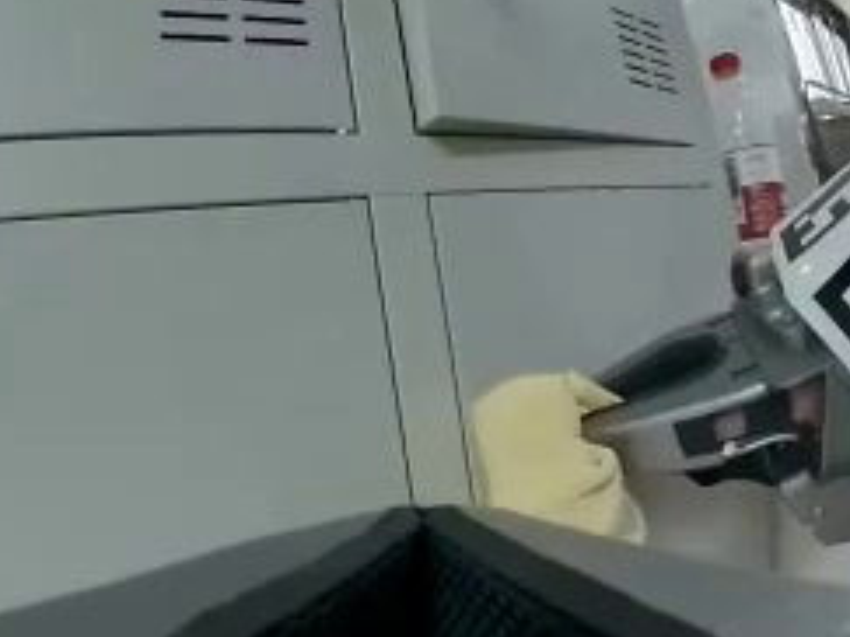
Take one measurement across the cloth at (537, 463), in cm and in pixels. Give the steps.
True size ≈ 6.7 cm
Edge pixels: (474, 469), (617, 456)
Apparent size = √((617 - 474)² + (469 - 456)²) = 144 px
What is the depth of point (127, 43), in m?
0.198
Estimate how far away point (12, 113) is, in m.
0.172
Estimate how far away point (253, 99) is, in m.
0.221
